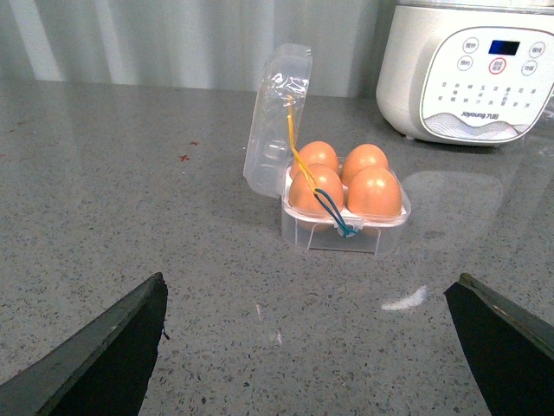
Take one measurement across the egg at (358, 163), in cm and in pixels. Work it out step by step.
Actual span ≈ 3.8 cm
Edges: (342, 171), (383, 153)
Span in pixels = sqrt((383 - 342)^2 + (171 - 153)^2) = 45 px
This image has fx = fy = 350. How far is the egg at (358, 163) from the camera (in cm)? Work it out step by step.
Distance = focal length * actual span / span in pixels = 350 * 3.8 / 45 = 29.6 cm
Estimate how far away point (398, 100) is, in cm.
47.1
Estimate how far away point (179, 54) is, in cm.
67.3
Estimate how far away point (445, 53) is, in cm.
39.9
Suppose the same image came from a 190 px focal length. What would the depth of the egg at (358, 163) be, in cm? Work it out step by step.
Distance = focal length * actual span / span in pixels = 190 * 3.8 / 45 = 16.0 cm
